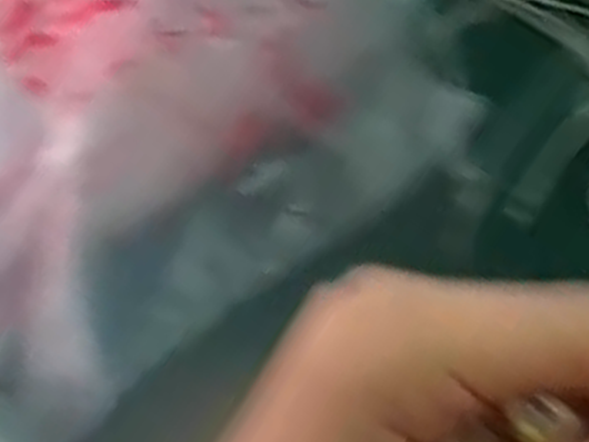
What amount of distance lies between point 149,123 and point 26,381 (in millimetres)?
104

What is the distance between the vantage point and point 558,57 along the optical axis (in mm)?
500

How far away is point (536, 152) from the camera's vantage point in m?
0.454

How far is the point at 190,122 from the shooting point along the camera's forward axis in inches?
17.16

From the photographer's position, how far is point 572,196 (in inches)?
17.85

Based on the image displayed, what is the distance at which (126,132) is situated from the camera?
0.429m

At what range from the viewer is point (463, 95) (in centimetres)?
50.2

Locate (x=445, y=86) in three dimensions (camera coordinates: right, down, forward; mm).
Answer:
(68, -61, 504)

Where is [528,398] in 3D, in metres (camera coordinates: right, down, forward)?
(0.037, 0.028, 0.177)

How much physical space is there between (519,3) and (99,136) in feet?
0.728

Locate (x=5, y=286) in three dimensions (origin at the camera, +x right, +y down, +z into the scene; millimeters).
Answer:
(-104, 23, 421)

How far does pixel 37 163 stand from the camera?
16.64 inches

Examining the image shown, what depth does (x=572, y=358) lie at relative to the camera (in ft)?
0.575

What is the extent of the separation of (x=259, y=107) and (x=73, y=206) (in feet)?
0.265

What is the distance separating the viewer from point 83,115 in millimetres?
424
